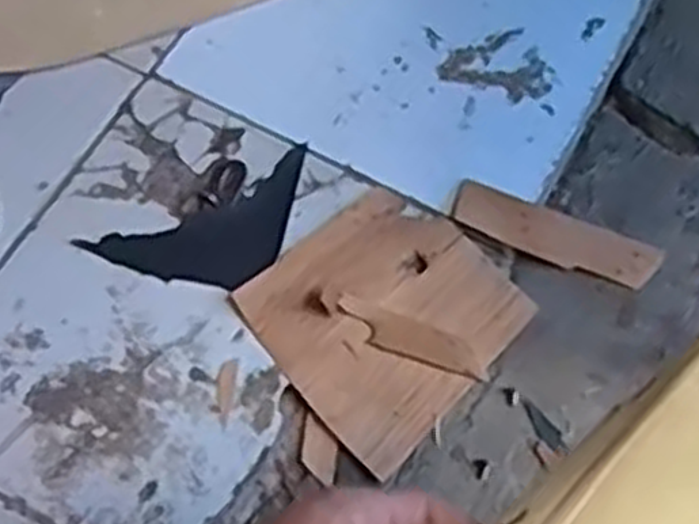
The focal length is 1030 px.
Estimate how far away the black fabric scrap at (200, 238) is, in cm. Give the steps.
Edge pixels: (105, 260), (307, 149)
Physical span ≈ 15.6 cm
Span in the image = √((307 - 105)² + (260 - 149)²) = 230 px
Depth = focal length · physical span / span in the image = 1030 · 15.6 / 230 = 69.9 cm
